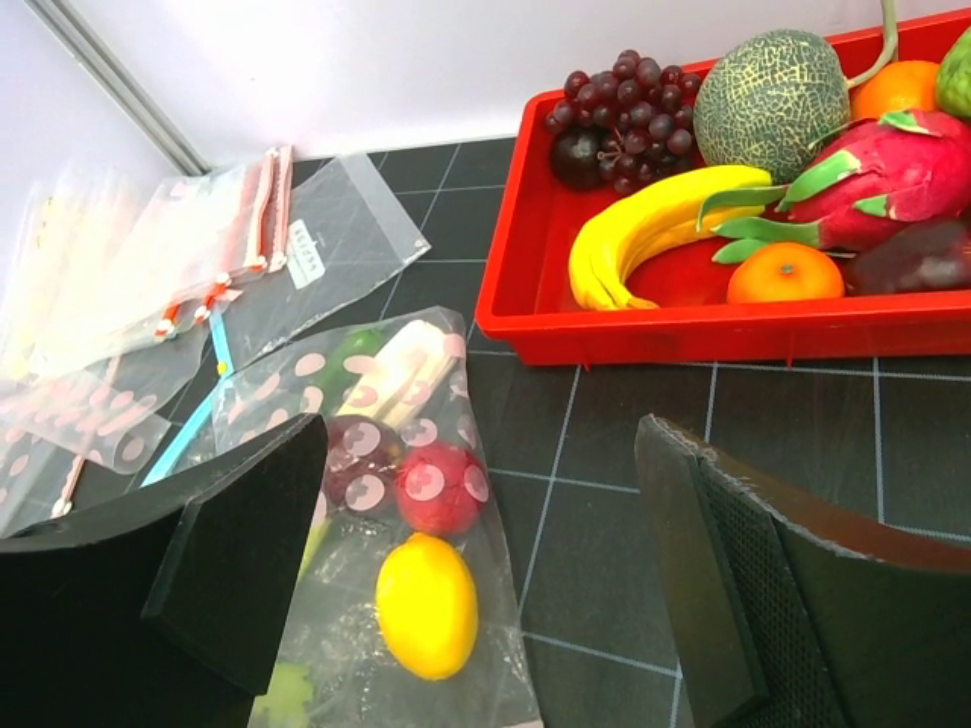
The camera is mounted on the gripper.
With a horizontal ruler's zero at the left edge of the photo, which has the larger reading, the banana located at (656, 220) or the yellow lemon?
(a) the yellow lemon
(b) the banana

(b)

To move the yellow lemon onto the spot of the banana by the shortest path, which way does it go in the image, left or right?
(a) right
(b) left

(a)

